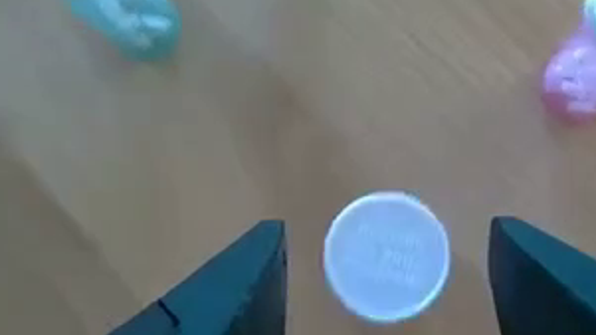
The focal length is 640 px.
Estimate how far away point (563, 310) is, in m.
0.078
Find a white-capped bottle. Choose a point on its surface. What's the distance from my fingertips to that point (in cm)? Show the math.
Where the fingertips would meet: at (400, 241), depth ≈ 10.9 cm
White-capped bottle: at (385, 258), depth ≈ 13.3 cm
Ahead = object depth - fingertip depth = 13.3 - 10.9 = 2.4 cm
Right of the fingertips ≈ -0.1 cm
Down from the fingertips ≈ 0.8 cm
Distance = √(ahead² + right² + down²) = √(2.4² + (-0.1)² + 0.8²) = 2.5 cm
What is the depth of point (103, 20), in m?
0.188
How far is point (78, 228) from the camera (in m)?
0.203
